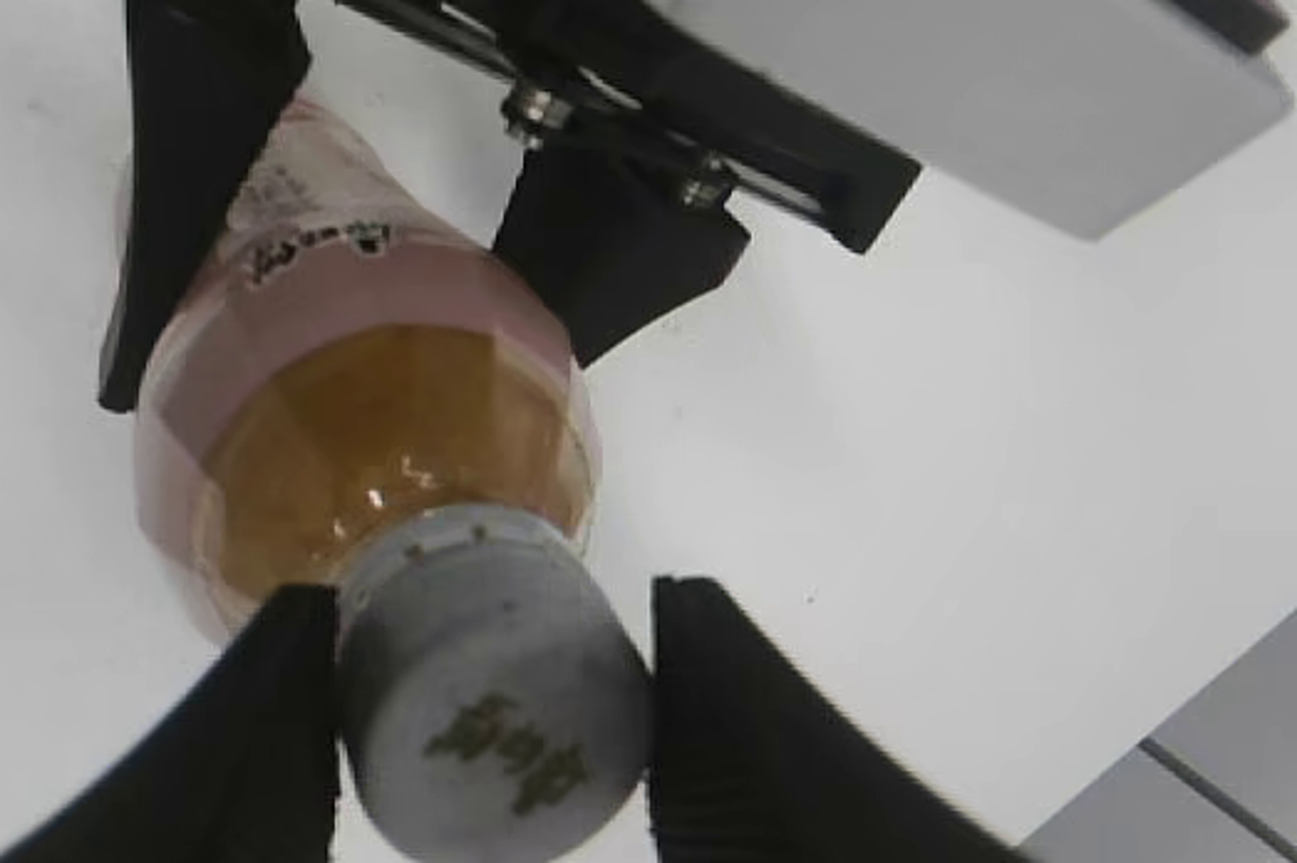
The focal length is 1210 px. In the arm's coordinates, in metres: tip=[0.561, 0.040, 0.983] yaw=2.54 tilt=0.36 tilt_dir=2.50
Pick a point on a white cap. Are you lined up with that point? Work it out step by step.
White cap: pixel (497, 727)
Going straight down, the gripper lands at: (497, 676)
Error right in the picture ≈ -0.006 m
Error up in the picture ≈ 0.005 m (measured in the arm's xy plane; from this camera angle, the point appears below the landing spot)
Picture right, in the arm's axes = (cos(yaw), sin(yaw)) = (cos(2.54), sin(2.54)) = (-0.824, 0.566)
Picture up, in the arm's axes = (-sin(yaw), cos(yaw)) = (-0.566, -0.824)
Move = error right × picture right + error up × picture up = -0.006 × (-0.824, 0.566) + 0.005 × (-0.566, -0.824) = (0.002, -0.008) m
Goal = tip + move = (0.561, 0.040) + (0.002, -0.008) = (0.563, 0.032) m
Length of the move = √(0.002² + (-0.008)²) = 0.008 m
Lined up (within 0.02 m)? 0.008 < 0.02, so yes
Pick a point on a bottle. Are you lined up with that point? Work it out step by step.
Bottle: pixel (383, 402)
Going straight down, the gripper lands at: (497, 676)
Error right in the picture ≈ -0.004 m
Error up in the picture ≈ 0.020 m
Picture right, in the arm's axes = (cos(yaw), sin(yaw)) = (cos(2.54), sin(2.54)) = (-0.824, 0.566)
Picture up, in the arm's axes = (-sin(yaw), cos(yaw)) = (-0.566, -0.824)
Move = error right × picture right + error up × picture up = -0.004 × (-0.824, 0.566) + 0.020 × (-0.566, -0.824) = (-0.008, -0.019) m
Goal = tip + move = (0.561, 0.040) + (-0.008, -0.019) = (0.553, 0.021) m
Length of the move = √((-0.008)² + (-0.019)²) = 0.021 m
Lined up (within 0.02 m)? 0.021 ≥ 0.02, so no
